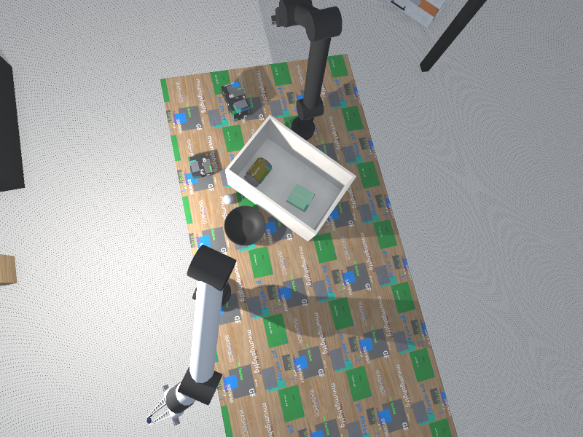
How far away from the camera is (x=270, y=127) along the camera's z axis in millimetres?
1310

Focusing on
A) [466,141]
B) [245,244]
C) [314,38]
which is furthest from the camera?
[466,141]

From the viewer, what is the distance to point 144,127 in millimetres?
2128

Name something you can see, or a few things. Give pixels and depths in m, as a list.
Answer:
- box [300, 198]: 1.348 m
- bowl [244, 225]: 1.330 m

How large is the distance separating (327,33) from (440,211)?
1.636 m

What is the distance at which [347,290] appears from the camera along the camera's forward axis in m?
1.331

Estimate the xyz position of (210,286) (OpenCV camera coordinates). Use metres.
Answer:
(-0.196, 0.165, 0.848)

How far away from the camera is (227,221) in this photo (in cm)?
129.7

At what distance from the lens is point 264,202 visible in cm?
123.5

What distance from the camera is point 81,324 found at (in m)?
1.873

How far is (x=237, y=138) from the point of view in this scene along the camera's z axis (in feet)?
4.593

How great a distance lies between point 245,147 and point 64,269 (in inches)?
54.71

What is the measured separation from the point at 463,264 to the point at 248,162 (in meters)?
1.574

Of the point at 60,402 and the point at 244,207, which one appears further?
the point at 60,402

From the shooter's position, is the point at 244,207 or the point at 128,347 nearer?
the point at 244,207

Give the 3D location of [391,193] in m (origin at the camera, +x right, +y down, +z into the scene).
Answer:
(0.639, -0.160, 2.236)

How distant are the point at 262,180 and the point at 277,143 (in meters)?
0.177

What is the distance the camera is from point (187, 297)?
1.964 m
